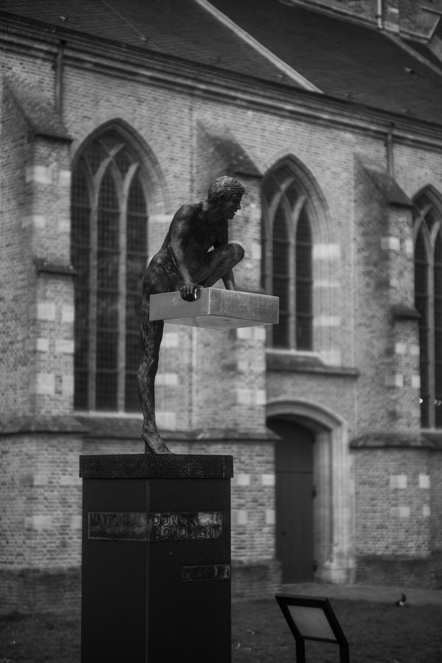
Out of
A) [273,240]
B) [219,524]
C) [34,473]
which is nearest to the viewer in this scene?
[219,524]

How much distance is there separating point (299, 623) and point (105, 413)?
19.0m

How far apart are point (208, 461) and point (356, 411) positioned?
2458cm

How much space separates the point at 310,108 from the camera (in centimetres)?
3968

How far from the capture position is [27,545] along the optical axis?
99.2ft

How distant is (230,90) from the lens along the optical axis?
37.4 meters

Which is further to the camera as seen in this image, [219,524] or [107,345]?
[107,345]

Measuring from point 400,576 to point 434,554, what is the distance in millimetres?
2386

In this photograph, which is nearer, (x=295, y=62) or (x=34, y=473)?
(x=34, y=473)

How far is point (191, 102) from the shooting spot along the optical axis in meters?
36.7

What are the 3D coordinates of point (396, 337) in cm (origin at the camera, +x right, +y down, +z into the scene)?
(344, 11, 3901)

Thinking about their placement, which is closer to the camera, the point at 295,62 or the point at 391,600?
the point at 391,600

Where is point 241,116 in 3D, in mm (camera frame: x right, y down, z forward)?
(390, -4085, 37889)

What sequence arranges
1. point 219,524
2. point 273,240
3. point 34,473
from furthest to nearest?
point 273,240
point 34,473
point 219,524

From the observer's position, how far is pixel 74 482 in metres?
30.8

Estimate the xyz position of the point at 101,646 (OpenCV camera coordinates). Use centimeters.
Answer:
(-90, 239, 1511)

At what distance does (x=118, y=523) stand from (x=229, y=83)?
22932 mm

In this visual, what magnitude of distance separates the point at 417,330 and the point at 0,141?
1075cm

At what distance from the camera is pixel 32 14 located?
110 feet

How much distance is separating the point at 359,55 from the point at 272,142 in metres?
10.0

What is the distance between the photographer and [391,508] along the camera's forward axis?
38477 millimetres

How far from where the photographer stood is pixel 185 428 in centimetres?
3543

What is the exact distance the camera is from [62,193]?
105 feet
